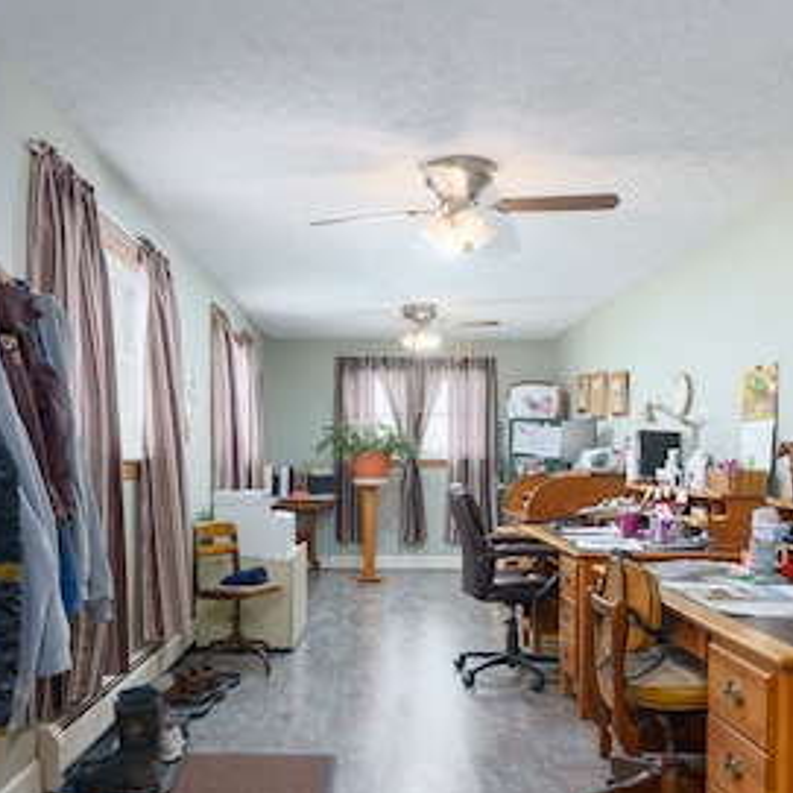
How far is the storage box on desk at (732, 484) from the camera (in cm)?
390.2
